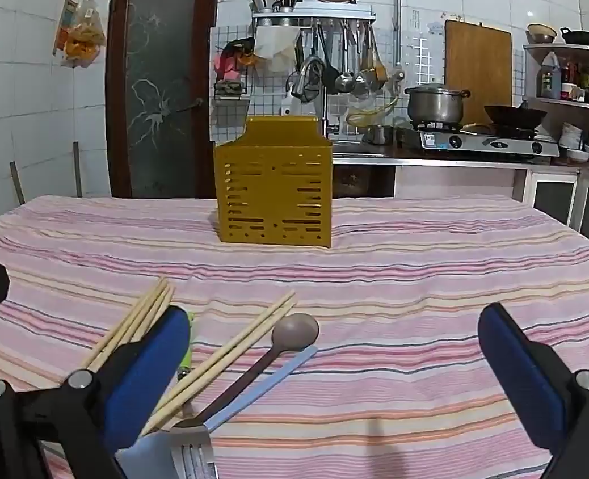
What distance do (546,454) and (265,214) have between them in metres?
0.402

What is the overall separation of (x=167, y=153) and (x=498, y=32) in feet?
6.446

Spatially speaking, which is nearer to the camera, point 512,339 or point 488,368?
point 512,339

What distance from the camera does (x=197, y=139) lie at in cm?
173.0

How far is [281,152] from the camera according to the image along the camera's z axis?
42.4 centimetres

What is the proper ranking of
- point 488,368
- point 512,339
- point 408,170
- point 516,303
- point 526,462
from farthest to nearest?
point 408,170
point 516,303
point 488,368
point 526,462
point 512,339

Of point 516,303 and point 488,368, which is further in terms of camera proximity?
point 516,303

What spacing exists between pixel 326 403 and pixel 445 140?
124.2 cm

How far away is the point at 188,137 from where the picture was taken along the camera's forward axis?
5.676ft

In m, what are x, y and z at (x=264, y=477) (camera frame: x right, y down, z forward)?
(-0.019, 0.128, 0.155)

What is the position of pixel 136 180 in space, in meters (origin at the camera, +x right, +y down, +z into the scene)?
(-0.906, -0.314, 1.829)

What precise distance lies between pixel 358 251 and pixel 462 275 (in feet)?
0.434

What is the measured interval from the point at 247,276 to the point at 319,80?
1340mm

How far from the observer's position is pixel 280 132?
0.488 m

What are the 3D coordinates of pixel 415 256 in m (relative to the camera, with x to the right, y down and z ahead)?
(0.145, 0.022, 0.405)

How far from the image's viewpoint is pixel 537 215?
493 millimetres

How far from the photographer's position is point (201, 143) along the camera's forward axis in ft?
5.695

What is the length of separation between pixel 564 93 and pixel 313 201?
6.111 feet

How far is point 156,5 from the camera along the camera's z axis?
146.4 cm

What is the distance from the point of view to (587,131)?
146.8 centimetres

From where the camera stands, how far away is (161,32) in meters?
1.521

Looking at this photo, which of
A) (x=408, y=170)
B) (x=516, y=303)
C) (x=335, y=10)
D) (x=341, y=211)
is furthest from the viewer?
(x=335, y=10)

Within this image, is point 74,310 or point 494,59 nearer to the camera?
point 74,310
